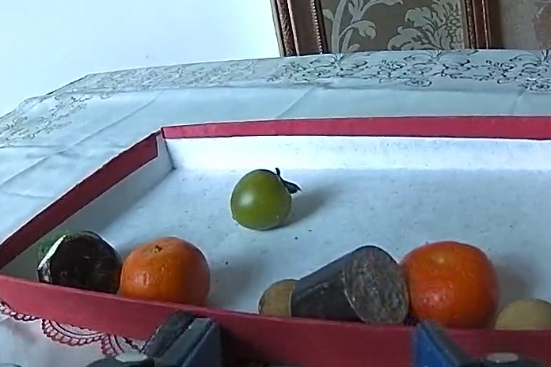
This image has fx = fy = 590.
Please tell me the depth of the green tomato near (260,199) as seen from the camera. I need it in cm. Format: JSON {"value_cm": 32.9}
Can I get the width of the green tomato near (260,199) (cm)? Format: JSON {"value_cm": 3.6}
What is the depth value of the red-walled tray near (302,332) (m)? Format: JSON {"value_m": 0.215}
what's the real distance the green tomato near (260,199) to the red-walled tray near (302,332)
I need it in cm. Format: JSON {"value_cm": 12.6}
